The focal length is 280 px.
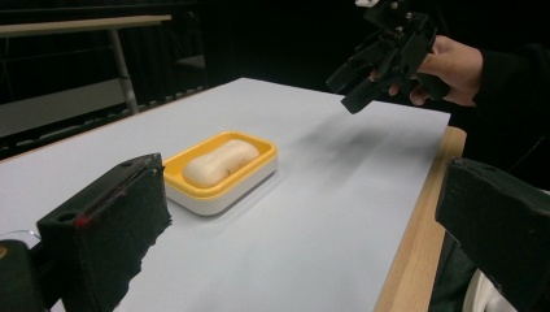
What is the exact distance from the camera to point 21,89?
6.221 ft

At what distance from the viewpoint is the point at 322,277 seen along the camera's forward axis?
0.752ft

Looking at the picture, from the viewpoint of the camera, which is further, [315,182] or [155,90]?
[155,90]

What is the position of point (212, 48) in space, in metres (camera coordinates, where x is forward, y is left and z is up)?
(1.452, 0.326, 0.555)

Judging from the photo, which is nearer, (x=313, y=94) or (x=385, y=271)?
(x=385, y=271)

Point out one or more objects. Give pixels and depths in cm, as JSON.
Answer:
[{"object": "dish", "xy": [196, 186], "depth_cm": 30.0}]

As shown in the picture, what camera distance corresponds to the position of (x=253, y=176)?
1.043ft

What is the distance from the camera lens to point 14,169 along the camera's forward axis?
385 millimetres

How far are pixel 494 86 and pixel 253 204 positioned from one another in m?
0.309

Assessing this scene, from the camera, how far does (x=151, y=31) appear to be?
2381mm

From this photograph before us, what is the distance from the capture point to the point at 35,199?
325 millimetres

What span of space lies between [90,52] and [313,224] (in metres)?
2.483

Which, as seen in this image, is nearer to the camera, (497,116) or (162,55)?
(497,116)

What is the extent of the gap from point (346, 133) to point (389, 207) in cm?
18.8

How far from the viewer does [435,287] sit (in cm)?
24.8

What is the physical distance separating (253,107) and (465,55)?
36.9 cm

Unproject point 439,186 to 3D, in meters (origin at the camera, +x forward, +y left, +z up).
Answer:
(0.341, -0.199, -0.037)

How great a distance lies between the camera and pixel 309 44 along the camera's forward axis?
94.4 cm
